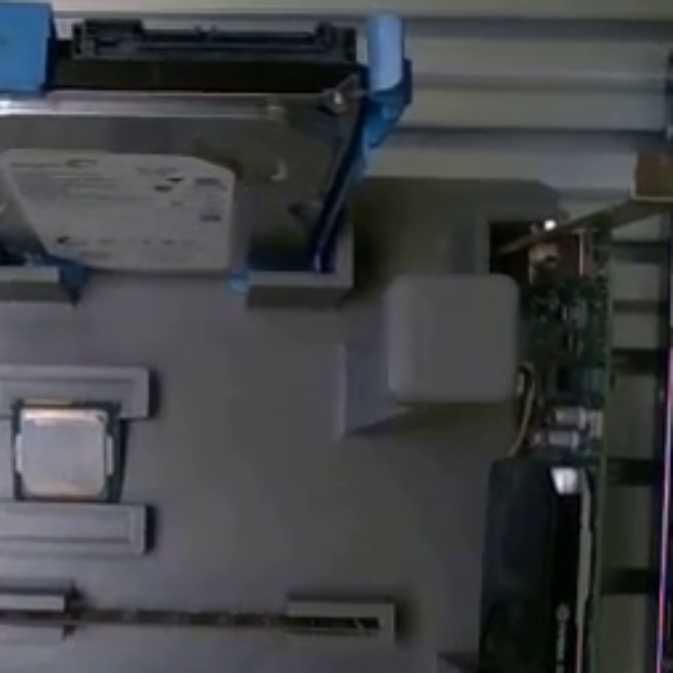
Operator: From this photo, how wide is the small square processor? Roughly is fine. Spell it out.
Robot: Four centimetres
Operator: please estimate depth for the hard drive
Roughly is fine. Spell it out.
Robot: Twenty-seven centimetres
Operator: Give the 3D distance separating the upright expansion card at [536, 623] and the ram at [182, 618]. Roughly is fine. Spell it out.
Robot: Twelve centimetres
